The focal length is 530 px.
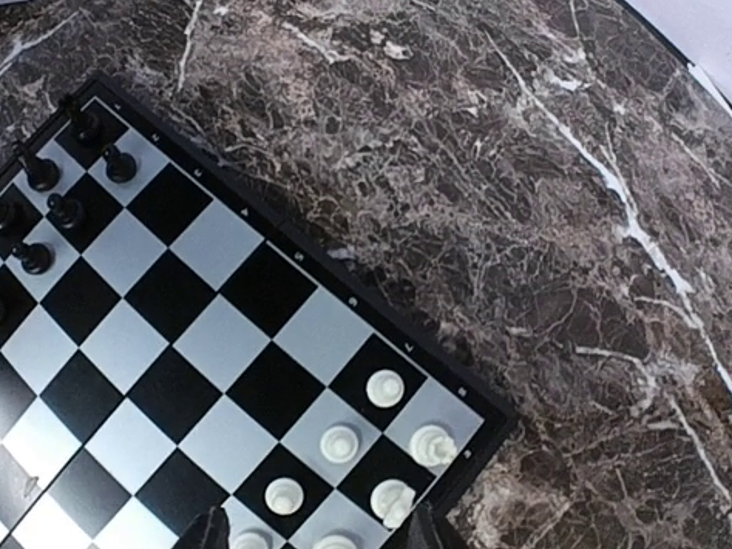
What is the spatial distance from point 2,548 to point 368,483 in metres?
0.180

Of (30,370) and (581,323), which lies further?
(581,323)

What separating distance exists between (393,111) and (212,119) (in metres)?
0.098

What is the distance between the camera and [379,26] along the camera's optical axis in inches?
11.53

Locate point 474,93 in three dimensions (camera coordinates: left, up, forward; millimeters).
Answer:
(-63, 103, 287)

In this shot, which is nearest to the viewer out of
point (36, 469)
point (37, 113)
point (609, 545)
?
point (36, 469)

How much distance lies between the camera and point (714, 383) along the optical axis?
26.1cm

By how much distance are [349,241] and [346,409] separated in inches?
3.24

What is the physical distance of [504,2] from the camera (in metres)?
0.309

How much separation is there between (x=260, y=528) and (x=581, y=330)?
18.3 cm

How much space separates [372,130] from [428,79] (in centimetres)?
4.8

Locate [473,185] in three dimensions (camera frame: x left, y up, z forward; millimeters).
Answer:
(-57, 46, 272)

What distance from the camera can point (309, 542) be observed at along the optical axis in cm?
20.6

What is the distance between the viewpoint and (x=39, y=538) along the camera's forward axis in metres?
0.191

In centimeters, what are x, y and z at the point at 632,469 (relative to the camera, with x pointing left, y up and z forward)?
(-14.3, -10.2, 24.5)

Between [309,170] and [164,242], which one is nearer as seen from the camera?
[164,242]

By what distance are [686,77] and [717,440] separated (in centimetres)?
24.2

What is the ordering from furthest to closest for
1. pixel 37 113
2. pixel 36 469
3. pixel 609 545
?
pixel 37 113 → pixel 609 545 → pixel 36 469

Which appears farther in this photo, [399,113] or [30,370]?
[399,113]

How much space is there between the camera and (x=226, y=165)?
0.262m

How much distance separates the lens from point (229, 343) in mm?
224

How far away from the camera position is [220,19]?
11.21 inches

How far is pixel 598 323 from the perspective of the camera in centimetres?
26.2
